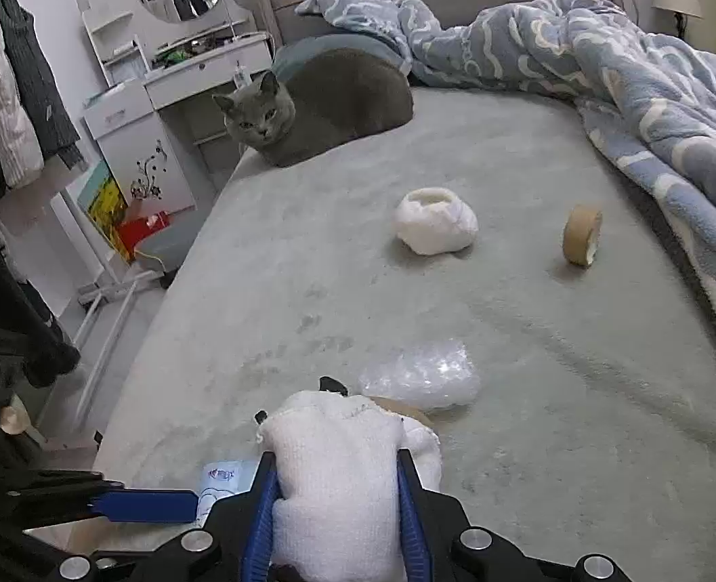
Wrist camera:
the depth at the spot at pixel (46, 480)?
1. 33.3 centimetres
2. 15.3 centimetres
2

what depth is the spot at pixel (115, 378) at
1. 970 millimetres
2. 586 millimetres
1

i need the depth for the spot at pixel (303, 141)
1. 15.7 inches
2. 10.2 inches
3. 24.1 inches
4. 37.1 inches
3

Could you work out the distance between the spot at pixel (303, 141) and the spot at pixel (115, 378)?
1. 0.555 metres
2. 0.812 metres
2

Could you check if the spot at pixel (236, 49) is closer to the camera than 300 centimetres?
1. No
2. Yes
2

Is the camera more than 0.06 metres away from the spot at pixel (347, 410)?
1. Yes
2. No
1

